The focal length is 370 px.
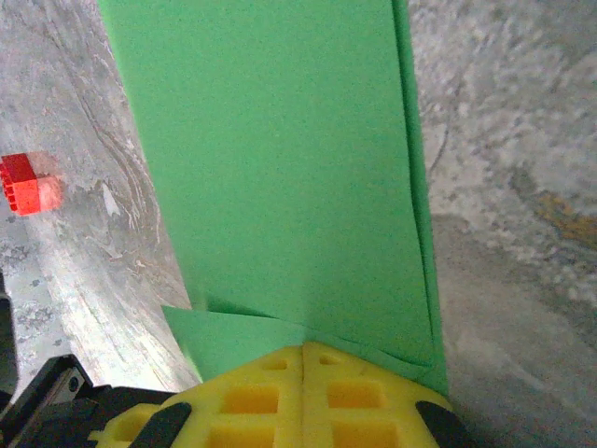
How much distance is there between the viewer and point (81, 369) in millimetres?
164

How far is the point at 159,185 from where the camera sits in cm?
12.9

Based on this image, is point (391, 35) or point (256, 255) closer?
point (391, 35)

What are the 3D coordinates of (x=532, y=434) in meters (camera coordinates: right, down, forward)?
(0.036, 0.033, 0.056)

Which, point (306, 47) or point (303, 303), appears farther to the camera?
point (303, 303)

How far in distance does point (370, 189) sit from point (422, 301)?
2.2 cm

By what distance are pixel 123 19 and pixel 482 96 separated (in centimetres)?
11.2

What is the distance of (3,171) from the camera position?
0.340 meters

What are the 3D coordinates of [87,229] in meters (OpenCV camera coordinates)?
(-0.145, 0.003, 0.248)

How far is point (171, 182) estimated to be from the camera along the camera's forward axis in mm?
122

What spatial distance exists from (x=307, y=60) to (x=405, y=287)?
4.4cm

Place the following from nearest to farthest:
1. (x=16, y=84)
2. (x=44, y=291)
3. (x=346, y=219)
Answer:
(x=346, y=219), (x=16, y=84), (x=44, y=291)

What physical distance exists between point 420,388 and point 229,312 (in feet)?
0.233

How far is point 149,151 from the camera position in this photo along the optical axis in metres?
0.127

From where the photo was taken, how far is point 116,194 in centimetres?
17.6

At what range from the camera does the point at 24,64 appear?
24.0cm

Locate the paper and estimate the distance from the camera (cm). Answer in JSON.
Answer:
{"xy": [281, 140], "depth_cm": 7.6}

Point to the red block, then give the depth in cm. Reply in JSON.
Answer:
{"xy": [28, 183], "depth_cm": 34.4}

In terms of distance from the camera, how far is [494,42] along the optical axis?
45mm
